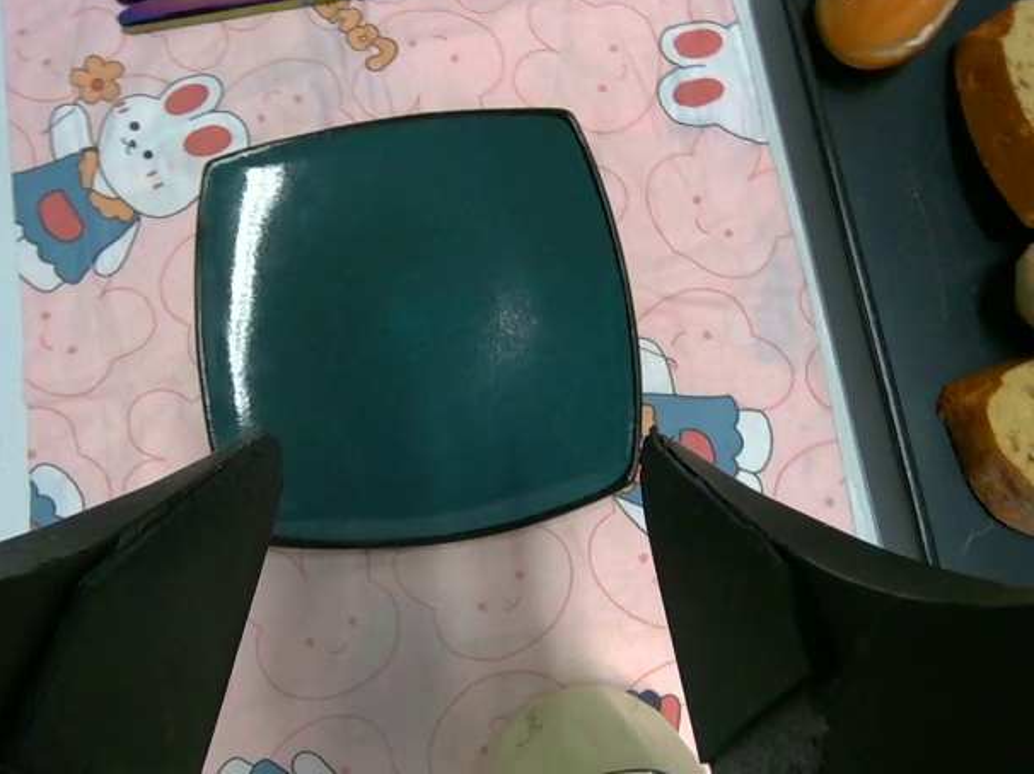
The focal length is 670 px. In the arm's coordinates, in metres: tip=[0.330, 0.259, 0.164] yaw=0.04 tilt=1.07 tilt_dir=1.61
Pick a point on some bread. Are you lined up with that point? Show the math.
Bread: pixel (987, 408)
Going straight down, the gripper lands at: (474, 472)
Gap right in the image ~ 0.209 m
Gap up in the image ~ 0.026 m
Image right, in the arm's axes = (cos(yaw), sin(yaw)) = (cos(0.04), sin(0.04)) = (0.999, 0.040)
Image up, in the arm's axes = (-sin(yaw), cos(yaw)) = (-0.040, 0.999)
Move = gap right * image right + gap up * image up = 0.209 * (0.999, 0.040) + 0.026 * (-0.040, 0.999) = (0.208, 0.034) m
New position = tip + move = (0.330, 0.259) + (0.208, 0.034) = (0.538, 0.293) m
Length of the move = sqrt(0.208**2 + 0.034**2) = 0.211 m
Lined up (within 0.02 m)? 0.211 >= 0.02, so no
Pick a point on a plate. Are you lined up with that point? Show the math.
Plate: pixel (413, 304)
Going straight down, the gripper lands at: (474, 472)
Gap right in the image ~ -0.027 m
Gap up in the image ~ 0.073 m
Image right, in the arm's axes = (cos(yaw), sin(yaw)) = (cos(0.04), sin(0.04)) = (0.999, 0.040)
Image up, in the arm's axes = (-sin(yaw), cos(yaw)) = (-0.040, 0.999)
Move = gap right * image right + gap up * image up = -0.027 * (0.999, 0.040) + 0.073 * (-0.040, 0.999) = (-0.030, 0.072) m
New position = tip + move = (0.330, 0.259) + (-0.030, 0.072) = (0.300, 0.331) m
Length of the move = sqrt((-0.030)**2 + 0.072**2) = 0.078 m
Lined up (within 0.02 m)? 0.078 >= 0.02, so no
